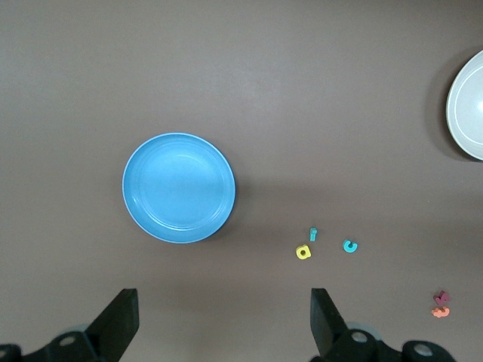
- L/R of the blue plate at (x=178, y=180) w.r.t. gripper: left
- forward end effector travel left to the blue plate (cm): 37.0
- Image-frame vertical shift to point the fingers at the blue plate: up
